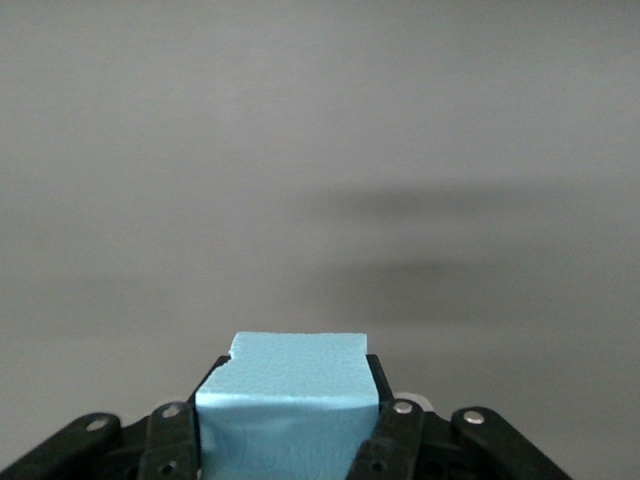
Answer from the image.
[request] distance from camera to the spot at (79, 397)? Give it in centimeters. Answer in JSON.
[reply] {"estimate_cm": 47.8}
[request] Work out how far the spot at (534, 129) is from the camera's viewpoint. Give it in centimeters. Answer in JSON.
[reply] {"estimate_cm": 37.0}
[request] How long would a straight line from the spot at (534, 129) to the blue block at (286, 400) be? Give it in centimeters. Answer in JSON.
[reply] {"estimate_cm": 36.9}
